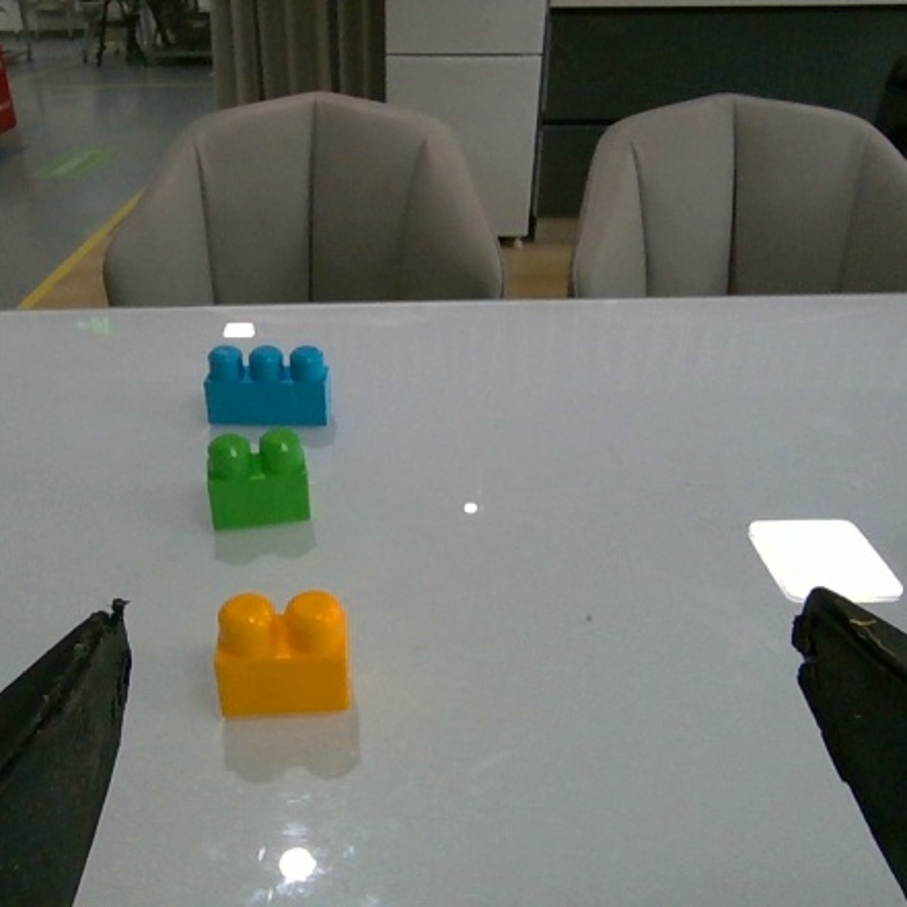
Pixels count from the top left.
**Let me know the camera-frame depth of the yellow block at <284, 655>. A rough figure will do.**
Maybe 15 in.

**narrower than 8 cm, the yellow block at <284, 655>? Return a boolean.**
True

